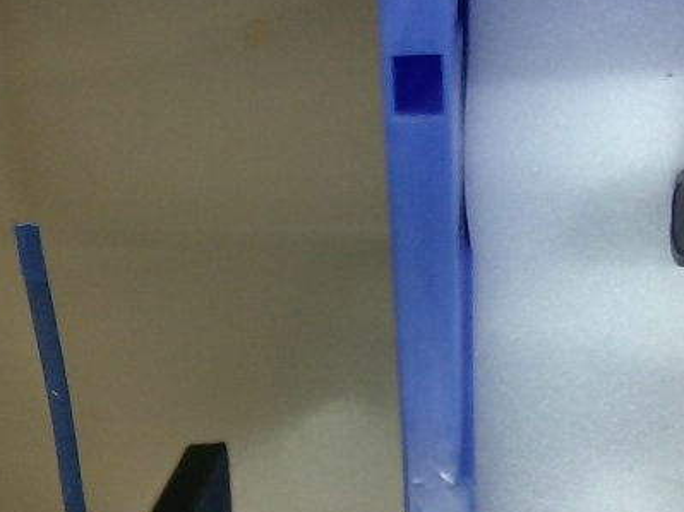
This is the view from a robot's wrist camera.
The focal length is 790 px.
[request] Please determine how far apart the spot at (391, 488) and the battery box at (427, 314) are. Give it in centimeters.
[reply] 20.2 cm
[request] Find the distance between the spot at (88, 142) and the camera. Give it in centimeters.
[reply] 28.7 cm
[request] distance from camera to the battery box at (427, 314) in centimeters?
[reply] 14.2 cm
[request] how far away is the spot at (391, 488) from the camera in this shot
Give it in centimeters.
[reply] 32.6 cm
[request] Which is farther away in this picture, the spot at (252, 411) or the spot at (446, 309)?
[reply] The spot at (252, 411)
[request] Can you measure the spot at (88, 142) to the spot at (446, 309) in centimeters?
[reply] 18.8 cm
